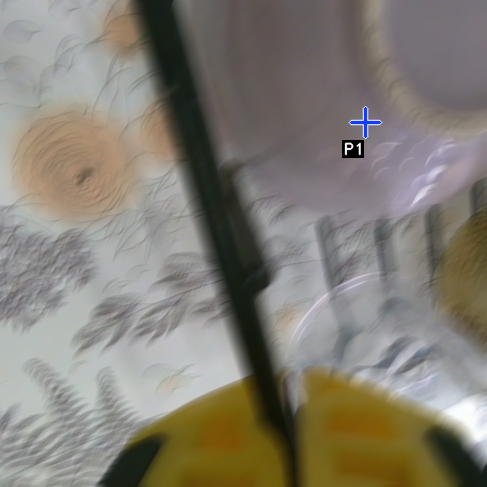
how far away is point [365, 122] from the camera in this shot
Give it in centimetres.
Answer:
8.7 centimeters
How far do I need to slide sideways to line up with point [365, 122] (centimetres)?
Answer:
right by 1.5 centimeters
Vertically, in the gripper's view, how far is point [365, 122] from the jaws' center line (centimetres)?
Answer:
up by 5.8 centimeters
